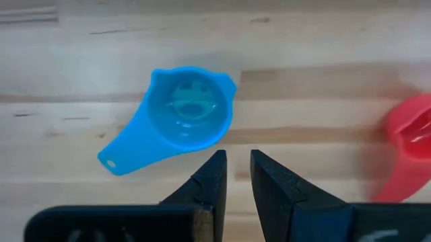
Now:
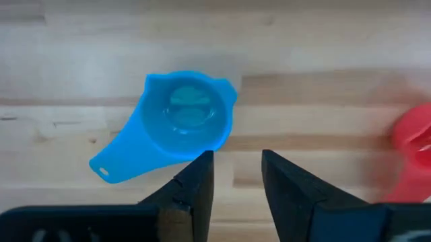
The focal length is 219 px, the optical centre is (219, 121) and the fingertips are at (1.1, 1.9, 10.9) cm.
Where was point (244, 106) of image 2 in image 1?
[244, 100]
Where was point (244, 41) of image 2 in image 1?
[243, 38]
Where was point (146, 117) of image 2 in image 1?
[151, 111]
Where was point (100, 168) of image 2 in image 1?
[107, 161]
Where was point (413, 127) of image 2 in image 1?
[403, 118]
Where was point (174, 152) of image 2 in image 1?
[176, 144]
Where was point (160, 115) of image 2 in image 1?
[164, 109]
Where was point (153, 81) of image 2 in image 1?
[159, 76]
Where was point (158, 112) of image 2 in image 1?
[162, 107]
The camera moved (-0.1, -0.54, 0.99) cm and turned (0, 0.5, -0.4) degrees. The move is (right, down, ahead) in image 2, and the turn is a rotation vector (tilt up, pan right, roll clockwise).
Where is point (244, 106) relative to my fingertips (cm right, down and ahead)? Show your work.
Same point in image 1: (244, 100)
Lens distortion: small
Without the rotation = (244, 100) rotated by (0, -0.5, 0.4) degrees = (242, 100)
Disparity in y = 100 - 106 = -6 px, too small to triangulate
Depth by eye ≈ 18.6 cm
Right of the camera = (x - centre x) · depth / focal length = (244 - 219) · 18.6 / 219 = 2.1 cm
Down from the camera = (y - centre y) · depth / focal length = (106 - 121) · 18.6 / 219 = -1.3 cm
From the fingertips = (right, down, depth) - fingertips = (2.1, -1.3, 18.6) - (1.1, 1.9, 10.9) = (1.0, -3.2, 7.7) cm
Would the fingertips close on that exact spot? no
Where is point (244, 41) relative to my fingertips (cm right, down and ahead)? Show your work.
Same point in image 1: (243, 38)
Lens distortion: small
Without the rotation = (243, 38) rotated by (0, -0.5, 0.4) degrees = (242, 38)
Disparity in y = 38 - 41 = -3 px, too small to triangulate
Depth by eye ≈ 16.6 cm
Right of the camera = (x - centre x) · depth / focal length = (244 - 219) · 16.6 / 219 = 1.9 cm
Down from the camera = (y - centre y) · depth / focal length = (41 - 121) · 16.6 / 219 = -6.1 cm
From the fingertips = (right, down, depth) - fingertips = (1.9, -6.1, 16.6) - (1.1, 1.9, 10.9) = (0.8, -8.0, 5.7) cm
Would the fingertips close on that exact spot? no
